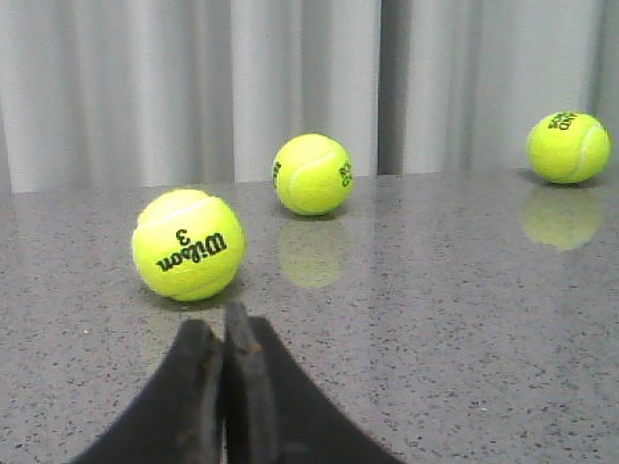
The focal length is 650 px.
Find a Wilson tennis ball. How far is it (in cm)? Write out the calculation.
Position in the image: (569, 146)
Opposite edges: (569, 112), (569, 183)
Size in pixels = 183 − 112 = 71 px
True size ≈ 6.4 cm
Depth = focal length × true size / size in pixels = 650 × 6.4 / 71 = 58.6 cm
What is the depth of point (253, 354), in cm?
9.8
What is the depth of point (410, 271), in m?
0.427
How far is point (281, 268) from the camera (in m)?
0.443
